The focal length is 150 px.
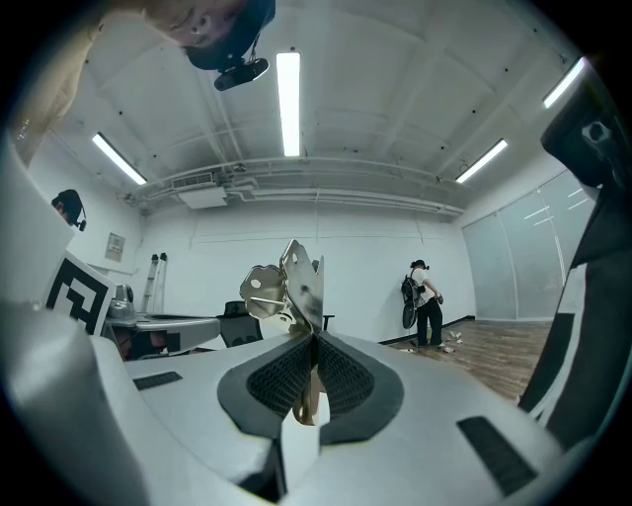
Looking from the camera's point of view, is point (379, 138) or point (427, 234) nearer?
point (379, 138)

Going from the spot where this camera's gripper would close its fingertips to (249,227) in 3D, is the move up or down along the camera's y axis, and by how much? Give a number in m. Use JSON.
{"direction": "up", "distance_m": 0.607}

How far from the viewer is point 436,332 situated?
1.897 meters

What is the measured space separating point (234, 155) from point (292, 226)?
171.8cm

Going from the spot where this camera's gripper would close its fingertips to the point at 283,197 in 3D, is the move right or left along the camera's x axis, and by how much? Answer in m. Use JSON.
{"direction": "left", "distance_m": 0.542}

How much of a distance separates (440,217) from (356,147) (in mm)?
2851

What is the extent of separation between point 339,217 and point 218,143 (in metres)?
2.473

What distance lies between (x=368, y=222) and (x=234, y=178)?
2.680 m

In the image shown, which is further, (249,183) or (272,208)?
(272,208)

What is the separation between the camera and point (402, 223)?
300.6 cm

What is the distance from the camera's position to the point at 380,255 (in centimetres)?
277.1

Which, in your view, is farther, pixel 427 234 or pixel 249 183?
pixel 427 234

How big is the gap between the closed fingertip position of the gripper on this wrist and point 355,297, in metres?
2.622

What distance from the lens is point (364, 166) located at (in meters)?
2.588

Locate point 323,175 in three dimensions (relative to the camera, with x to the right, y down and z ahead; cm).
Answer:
(14.3, -167.9, 280.4)

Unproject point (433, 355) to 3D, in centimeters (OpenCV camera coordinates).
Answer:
(175.3, 147.2, 163.5)

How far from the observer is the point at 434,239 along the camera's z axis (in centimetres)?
299.4

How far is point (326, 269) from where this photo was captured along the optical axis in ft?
8.544

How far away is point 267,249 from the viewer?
255.8 centimetres

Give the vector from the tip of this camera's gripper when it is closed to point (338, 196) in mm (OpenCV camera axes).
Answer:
(392, -1132, 2379)

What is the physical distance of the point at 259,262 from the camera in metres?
2.492

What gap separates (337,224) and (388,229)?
1.128 metres

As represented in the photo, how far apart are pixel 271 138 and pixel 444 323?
5.049 m

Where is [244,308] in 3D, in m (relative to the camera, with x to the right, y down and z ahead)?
(-0.817, 0.585, 1.539)

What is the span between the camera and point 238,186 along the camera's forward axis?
85.95 inches
